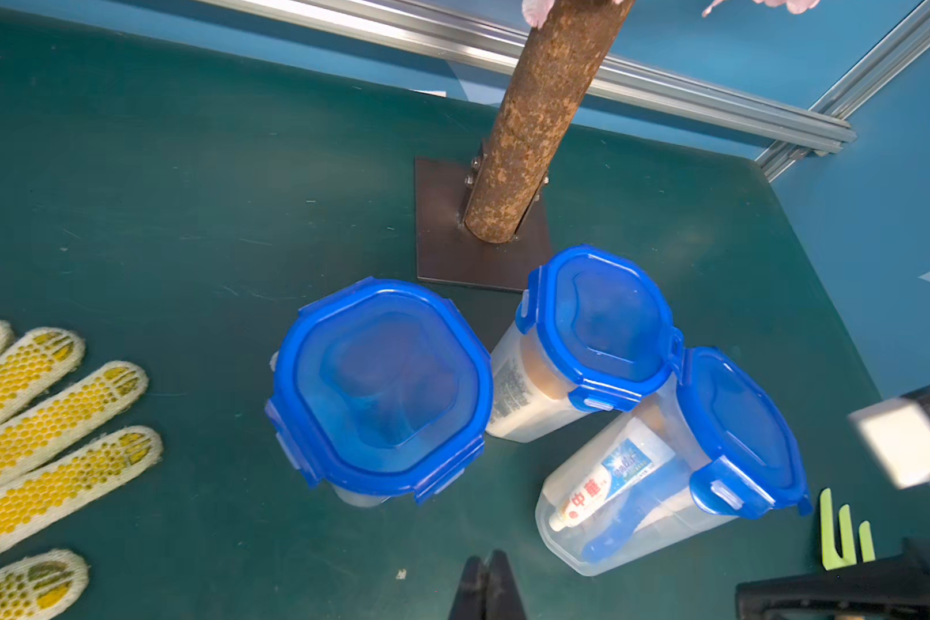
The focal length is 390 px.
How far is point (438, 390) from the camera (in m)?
0.166
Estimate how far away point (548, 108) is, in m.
0.261
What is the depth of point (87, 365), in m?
0.244
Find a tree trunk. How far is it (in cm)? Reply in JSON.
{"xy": [564, 54], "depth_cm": 23.5}
